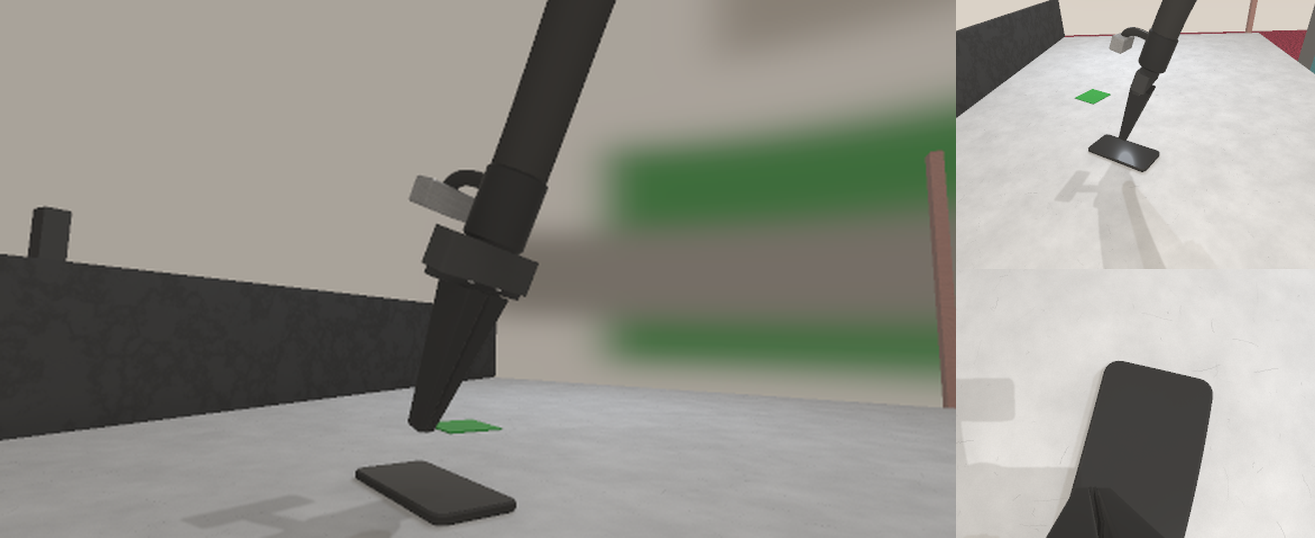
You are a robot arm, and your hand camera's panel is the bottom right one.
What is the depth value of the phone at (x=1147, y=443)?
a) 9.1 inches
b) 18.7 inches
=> a
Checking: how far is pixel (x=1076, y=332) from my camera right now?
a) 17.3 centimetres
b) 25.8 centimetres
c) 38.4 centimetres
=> b
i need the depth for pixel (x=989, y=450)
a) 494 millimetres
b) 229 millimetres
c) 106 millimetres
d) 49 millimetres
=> b
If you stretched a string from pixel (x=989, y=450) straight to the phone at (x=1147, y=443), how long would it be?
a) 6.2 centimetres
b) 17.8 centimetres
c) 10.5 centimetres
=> c
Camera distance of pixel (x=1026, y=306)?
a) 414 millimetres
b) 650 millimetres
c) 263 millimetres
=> c
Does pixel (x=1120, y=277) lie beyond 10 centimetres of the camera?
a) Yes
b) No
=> a
